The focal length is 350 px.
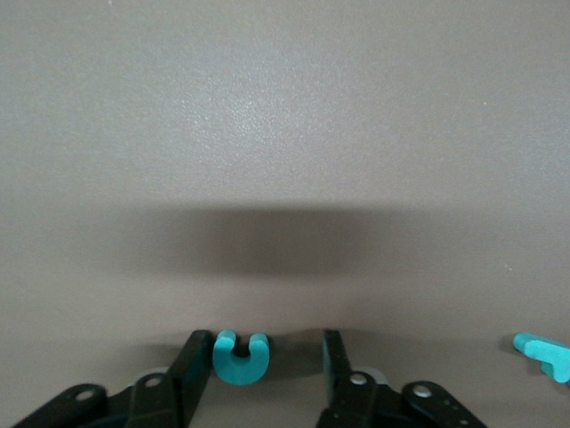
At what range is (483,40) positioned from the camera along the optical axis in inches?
5.71

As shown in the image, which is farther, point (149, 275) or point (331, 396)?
point (149, 275)

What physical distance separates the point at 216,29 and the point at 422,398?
0.501 feet

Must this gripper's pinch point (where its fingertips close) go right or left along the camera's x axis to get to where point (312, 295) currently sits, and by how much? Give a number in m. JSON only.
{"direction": "right", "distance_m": 0.021}

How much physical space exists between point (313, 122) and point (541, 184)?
106mm

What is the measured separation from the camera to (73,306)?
15.1cm

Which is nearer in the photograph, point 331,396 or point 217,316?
point 331,396

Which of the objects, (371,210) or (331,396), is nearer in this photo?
(331,396)

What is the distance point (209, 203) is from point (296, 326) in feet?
0.221

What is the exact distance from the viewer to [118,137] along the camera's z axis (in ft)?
0.472

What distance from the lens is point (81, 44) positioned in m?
0.139

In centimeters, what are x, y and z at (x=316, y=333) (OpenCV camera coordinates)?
(1.3, 5.3, 15.7)

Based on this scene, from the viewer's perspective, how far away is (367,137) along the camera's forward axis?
0.148m

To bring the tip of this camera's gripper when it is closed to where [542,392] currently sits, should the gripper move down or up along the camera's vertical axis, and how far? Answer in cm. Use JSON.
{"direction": "down", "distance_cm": 2.2}

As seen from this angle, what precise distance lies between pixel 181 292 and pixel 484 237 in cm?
13.8

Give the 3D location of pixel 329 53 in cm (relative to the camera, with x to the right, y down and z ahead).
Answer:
(1.8, -6.8, 14.3)

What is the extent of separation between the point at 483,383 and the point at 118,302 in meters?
0.174

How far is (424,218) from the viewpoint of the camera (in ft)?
0.502

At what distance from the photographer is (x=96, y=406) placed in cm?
10.3

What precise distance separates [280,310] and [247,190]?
0.056 meters

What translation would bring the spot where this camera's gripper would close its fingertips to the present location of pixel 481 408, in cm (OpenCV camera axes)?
(10.4, 3.0, 0.1)

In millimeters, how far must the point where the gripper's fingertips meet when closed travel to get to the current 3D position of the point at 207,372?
28

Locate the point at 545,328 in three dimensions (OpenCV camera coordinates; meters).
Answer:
(0.122, 0.052, 0.161)

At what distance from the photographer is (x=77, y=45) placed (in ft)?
0.456

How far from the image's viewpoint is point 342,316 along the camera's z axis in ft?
0.514
